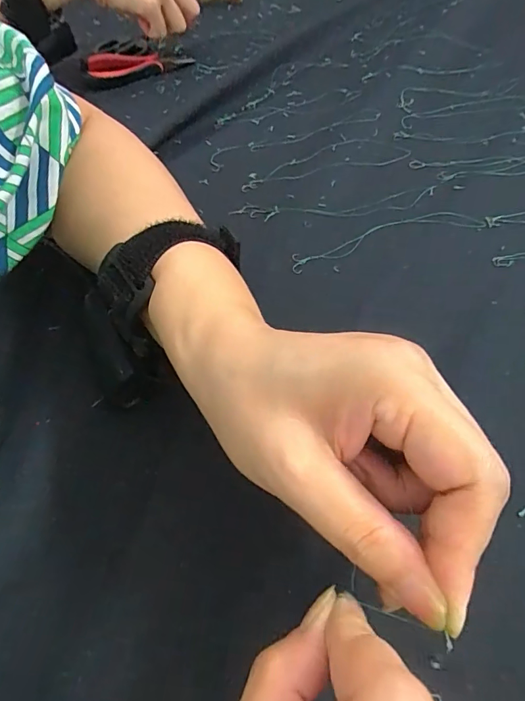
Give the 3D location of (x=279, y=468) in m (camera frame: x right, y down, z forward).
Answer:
(0.006, 0.037, 0.137)

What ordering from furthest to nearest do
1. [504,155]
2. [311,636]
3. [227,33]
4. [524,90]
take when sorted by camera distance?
[227,33] → [524,90] → [504,155] → [311,636]

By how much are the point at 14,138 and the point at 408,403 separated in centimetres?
23.0

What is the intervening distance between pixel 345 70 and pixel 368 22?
0.11 metres

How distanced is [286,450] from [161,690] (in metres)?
0.15

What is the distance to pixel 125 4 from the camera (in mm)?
408

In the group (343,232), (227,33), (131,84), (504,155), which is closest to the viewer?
(343,232)

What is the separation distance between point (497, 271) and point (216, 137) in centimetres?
27.0

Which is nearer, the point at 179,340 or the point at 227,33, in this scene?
the point at 179,340

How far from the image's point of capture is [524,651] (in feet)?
0.61

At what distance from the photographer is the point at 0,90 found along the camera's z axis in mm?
213

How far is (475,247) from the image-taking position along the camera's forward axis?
303mm

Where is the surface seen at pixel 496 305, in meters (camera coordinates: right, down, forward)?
(0.154, -0.030, 0.274)

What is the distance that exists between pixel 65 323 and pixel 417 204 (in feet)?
0.88

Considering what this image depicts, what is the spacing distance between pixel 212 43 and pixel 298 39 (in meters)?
0.10

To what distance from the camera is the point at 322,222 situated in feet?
1.07

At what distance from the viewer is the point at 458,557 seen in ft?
0.40

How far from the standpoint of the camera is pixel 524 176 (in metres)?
0.34

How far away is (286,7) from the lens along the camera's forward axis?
53.6cm

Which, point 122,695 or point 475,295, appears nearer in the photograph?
point 122,695

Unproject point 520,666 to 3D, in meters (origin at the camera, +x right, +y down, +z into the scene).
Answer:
(0.109, 0.132, 0.183)

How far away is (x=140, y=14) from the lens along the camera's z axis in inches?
16.44

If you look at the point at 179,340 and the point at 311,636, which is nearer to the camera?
the point at 311,636
